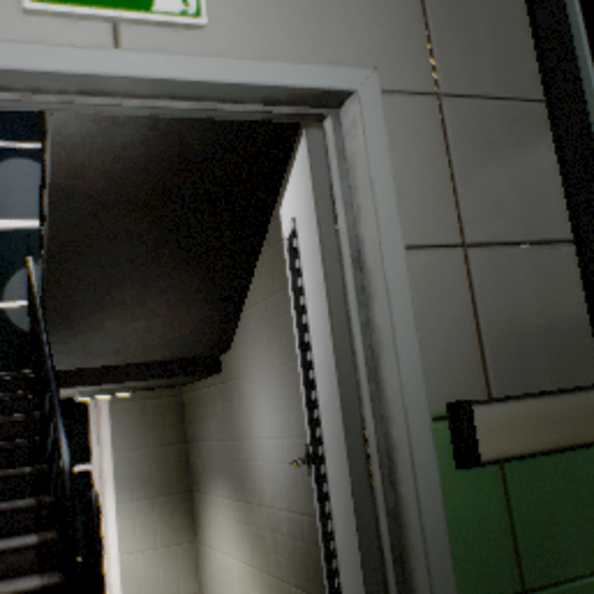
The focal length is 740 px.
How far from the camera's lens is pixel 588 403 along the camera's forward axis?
7.36 feet

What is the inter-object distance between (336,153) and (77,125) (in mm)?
2434

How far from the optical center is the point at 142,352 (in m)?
6.05

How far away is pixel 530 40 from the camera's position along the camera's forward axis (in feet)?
8.26

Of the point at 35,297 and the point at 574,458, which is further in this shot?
the point at 35,297

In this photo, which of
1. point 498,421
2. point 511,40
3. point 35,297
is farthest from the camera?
point 35,297

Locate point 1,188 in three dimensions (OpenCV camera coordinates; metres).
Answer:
(-3.16, -1.20, 7.99)

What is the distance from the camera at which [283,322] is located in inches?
203

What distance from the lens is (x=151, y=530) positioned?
7751 millimetres

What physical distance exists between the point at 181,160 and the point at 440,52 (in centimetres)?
255

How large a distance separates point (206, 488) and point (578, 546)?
554 cm

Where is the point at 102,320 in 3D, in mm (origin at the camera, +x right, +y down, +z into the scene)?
(-1442, 151, 5603)

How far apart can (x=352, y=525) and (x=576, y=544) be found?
2.17 feet

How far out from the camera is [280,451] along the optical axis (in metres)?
5.35

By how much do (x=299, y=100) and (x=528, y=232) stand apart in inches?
33.3

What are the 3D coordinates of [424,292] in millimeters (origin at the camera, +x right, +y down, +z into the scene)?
(378, -21, 2170)

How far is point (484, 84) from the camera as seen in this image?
2.40m

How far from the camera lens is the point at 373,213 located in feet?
7.03

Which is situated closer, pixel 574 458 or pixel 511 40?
pixel 574 458

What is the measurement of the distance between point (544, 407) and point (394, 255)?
636 millimetres

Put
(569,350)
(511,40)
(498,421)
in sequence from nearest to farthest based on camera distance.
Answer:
(498,421)
(569,350)
(511,40)

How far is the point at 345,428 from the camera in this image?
2.27 meters
